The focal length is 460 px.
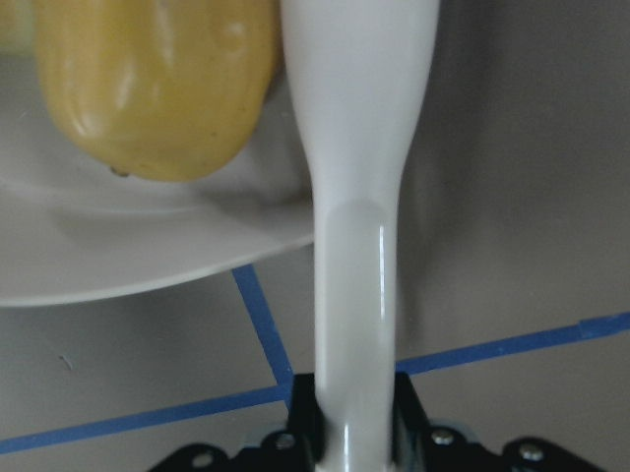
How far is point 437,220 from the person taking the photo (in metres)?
0.184

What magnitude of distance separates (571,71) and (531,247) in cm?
6.9

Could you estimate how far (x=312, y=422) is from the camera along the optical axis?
128 mm

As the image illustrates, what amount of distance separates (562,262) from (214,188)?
0.146 metres

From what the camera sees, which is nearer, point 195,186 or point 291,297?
point 195,186

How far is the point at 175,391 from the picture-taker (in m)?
0.226

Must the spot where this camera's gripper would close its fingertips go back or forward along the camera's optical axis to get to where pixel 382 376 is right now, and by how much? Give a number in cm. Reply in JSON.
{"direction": "back", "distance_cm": 3.1}

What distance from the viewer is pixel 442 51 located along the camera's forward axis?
15.8 cm

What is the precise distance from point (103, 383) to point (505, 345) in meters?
0.193

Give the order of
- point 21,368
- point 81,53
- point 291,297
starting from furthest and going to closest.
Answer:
point 21,368 → point 291,297 → point 81,53

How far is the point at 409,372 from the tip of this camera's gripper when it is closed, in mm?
65

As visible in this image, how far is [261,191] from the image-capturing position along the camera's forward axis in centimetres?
17.4

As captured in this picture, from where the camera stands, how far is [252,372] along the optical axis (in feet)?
0.719

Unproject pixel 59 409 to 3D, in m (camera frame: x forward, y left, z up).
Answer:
(0.234, 0.132, -0.088)

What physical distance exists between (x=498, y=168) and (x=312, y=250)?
0.261 ft

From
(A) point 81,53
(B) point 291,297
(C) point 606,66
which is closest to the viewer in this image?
(A) point 81,53

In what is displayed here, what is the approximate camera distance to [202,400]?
0.746ft

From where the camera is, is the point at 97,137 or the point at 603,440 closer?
the point at 97,137

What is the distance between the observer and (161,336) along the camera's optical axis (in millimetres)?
212

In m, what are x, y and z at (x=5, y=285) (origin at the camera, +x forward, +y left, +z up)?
(0.189, 0.129, -0.020)

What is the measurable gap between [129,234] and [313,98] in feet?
0.346

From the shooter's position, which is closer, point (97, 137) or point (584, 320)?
point (97, 137)

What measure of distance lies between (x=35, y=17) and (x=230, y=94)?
0.059 m

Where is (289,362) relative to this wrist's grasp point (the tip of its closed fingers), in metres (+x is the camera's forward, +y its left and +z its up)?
(0.056, 0.025, -0.001)

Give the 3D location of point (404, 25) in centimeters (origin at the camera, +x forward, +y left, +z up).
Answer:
(11.6, -2.2, 5.4)

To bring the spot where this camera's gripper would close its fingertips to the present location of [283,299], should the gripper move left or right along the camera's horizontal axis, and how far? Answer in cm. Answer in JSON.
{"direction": "left", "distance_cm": 2.7}

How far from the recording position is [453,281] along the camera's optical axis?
0.195 metres
